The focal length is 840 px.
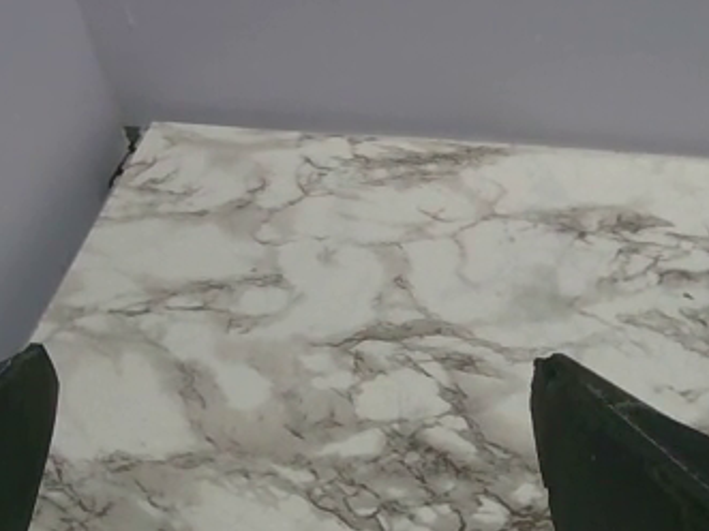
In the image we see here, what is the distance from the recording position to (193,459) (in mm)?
513

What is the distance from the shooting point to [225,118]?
2.437ft

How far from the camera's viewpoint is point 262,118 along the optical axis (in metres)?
0.73

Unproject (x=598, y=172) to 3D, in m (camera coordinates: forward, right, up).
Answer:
(0.662, 0.190, 0.073)

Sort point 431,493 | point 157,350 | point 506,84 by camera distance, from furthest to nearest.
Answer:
1. point 506,84
2. point 157,350
3. point 431,493

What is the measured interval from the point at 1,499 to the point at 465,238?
20.53 inches

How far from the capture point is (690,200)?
633mm

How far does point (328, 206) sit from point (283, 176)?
0.05m

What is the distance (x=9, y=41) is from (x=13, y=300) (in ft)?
0.62

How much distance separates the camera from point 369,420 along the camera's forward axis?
52.4 cm

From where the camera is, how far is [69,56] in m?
0.67

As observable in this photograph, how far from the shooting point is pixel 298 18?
0.66 metres

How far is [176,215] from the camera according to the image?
66.2 centimetres

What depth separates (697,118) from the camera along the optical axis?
64.9cm

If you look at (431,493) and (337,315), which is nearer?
(431,493)

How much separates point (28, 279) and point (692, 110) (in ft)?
1.72

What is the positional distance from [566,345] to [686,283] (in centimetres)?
10.2

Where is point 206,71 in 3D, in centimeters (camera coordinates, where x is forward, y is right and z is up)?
(71.0, -12.6, 16.5)

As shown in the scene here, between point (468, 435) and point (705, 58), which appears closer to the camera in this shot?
point (468, 435)

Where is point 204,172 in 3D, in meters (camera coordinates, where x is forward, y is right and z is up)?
(0.694, -0.125, 0.077)

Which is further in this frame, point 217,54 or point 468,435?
point 217,54

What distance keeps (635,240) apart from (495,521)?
0.801ft

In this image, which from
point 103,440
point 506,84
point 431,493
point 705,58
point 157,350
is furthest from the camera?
point 506,84
